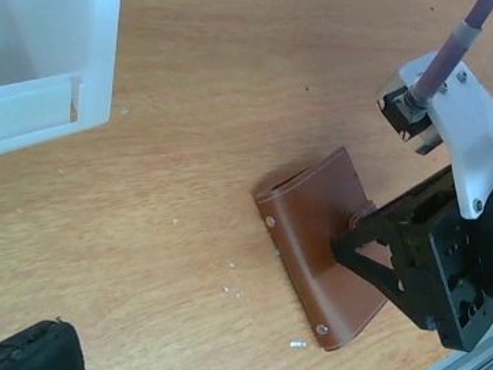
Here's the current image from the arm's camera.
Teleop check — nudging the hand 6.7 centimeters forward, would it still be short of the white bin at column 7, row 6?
Yes.
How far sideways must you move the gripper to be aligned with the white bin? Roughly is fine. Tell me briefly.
It's 14 centimeters left.
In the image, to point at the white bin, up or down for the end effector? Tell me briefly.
Up in the wrist-cam view.
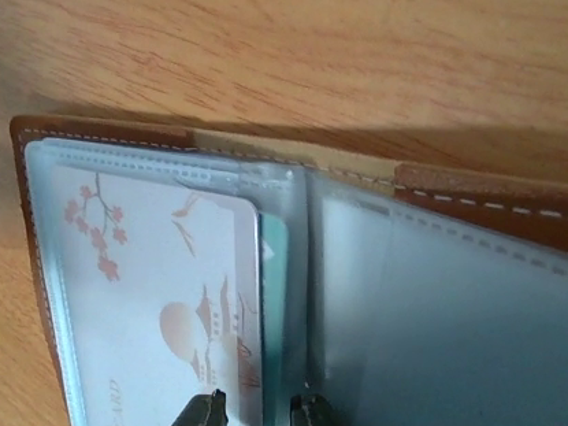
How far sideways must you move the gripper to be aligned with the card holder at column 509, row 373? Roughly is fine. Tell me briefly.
It's 3 centimeters right.
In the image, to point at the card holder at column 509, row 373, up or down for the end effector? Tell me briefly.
Up in the wrist-cam view.
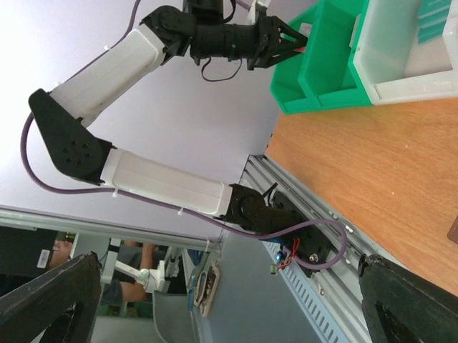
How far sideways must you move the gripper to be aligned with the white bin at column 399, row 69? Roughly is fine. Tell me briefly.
It's 22 centimeters right.
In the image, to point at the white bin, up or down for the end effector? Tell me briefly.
Up in the wrist-cam view.
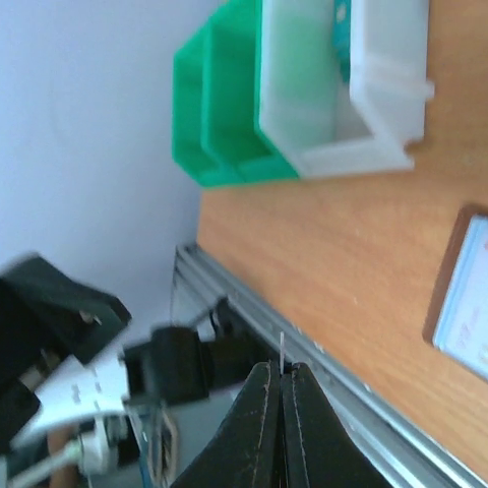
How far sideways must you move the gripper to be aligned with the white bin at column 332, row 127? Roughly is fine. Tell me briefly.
It's 5 centimeters right.
